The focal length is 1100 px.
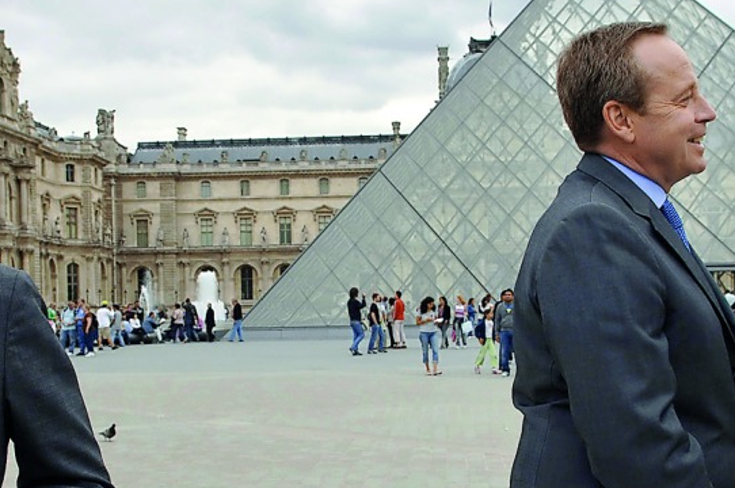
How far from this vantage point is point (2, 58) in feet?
180

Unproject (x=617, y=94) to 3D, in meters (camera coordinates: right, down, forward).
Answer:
(0.39, -0.23, 1.76)

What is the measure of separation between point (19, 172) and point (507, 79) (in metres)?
36.0

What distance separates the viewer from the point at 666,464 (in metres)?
1.48

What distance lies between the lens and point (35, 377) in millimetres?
1523

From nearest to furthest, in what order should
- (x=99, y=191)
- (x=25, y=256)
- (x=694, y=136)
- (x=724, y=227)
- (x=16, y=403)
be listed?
(x=16, y=403) → (x=694, y=136) → (x=724, y=227) → (x=25, y=256) → (x=99, y=191)

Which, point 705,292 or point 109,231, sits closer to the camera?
point 705,292

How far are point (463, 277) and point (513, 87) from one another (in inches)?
183

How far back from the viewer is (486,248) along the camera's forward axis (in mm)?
23884

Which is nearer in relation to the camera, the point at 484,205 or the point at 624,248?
the point at 624,248

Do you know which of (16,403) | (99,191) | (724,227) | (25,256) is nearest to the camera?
(16,403)

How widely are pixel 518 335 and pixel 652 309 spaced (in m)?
0.25

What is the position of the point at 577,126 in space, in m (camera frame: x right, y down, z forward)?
(0.34, -0.19, 1.83)

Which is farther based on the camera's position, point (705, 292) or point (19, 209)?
point (19, 209)

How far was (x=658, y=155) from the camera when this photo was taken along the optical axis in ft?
5.77

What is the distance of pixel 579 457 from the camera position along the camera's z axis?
5.24 feet

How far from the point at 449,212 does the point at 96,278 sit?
43764mm

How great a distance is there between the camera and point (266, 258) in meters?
74.2

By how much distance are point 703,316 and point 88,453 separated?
0.92 metres

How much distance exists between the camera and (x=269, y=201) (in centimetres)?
7493

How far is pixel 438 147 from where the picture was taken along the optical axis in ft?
83.0

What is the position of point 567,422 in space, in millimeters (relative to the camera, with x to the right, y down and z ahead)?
(297, 265, 1618)

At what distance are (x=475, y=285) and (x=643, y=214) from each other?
73.3ft
